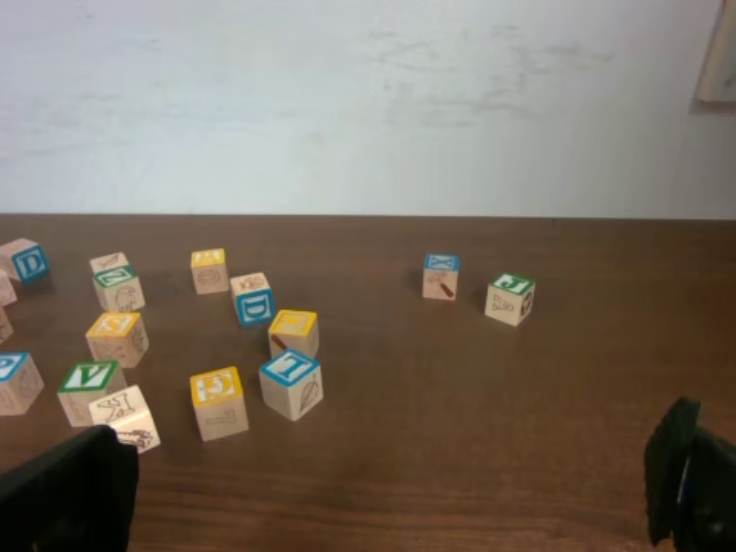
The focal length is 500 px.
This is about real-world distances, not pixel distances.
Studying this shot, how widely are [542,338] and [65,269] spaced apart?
483mm

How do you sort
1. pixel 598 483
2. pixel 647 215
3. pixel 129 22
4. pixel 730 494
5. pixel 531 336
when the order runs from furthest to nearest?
1. pixel 647 215
2. pixel 129 22
3. pixel 531 336
4. pixel 598 483
5. pixel 730 494

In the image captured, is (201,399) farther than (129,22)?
No

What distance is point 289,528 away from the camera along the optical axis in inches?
10.46

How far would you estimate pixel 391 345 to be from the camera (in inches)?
15.89

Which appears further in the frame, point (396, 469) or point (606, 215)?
point (606, 215)

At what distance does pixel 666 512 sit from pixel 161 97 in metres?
0.624

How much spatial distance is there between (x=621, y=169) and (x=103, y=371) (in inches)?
22.94

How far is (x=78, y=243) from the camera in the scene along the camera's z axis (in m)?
0.581

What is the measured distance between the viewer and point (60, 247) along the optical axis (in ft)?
1.880

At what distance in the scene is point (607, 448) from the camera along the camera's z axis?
311mm

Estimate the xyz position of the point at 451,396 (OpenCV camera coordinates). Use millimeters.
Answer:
(59, 85, 353)

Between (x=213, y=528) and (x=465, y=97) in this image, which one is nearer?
(x=213, y=528)

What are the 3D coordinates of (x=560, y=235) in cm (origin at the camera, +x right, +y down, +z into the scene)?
(22.6, -4.8, 58.3)

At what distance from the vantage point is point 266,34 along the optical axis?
539 millimetres

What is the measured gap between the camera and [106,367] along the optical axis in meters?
0.336

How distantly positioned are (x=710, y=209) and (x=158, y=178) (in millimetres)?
694

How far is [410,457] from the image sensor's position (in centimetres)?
30.6

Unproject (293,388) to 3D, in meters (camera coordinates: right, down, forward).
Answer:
(-0.048, 0.072, 0.320)

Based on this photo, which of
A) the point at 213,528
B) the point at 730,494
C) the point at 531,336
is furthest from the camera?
the point at 531,336

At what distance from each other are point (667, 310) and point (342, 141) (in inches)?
15.16

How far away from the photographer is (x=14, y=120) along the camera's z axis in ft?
1.958

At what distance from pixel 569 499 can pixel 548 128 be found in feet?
1.413
